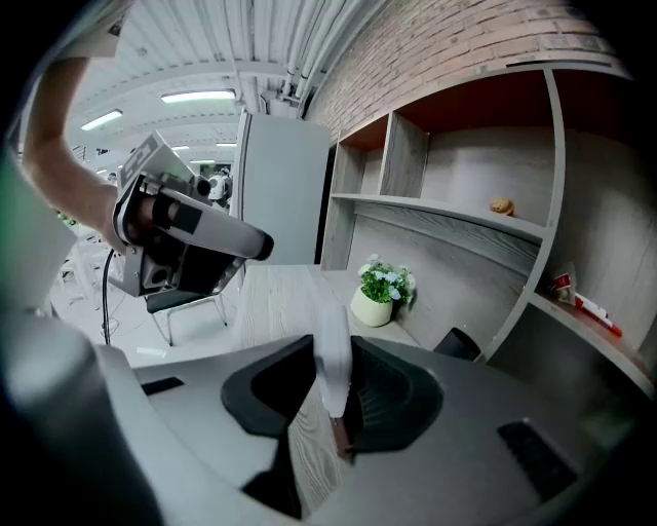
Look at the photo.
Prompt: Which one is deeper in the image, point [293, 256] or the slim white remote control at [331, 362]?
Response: Point [293, 256].

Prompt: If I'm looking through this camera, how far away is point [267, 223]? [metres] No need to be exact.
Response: 0.91 m.

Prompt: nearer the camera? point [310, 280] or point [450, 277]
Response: Point [450, 277].

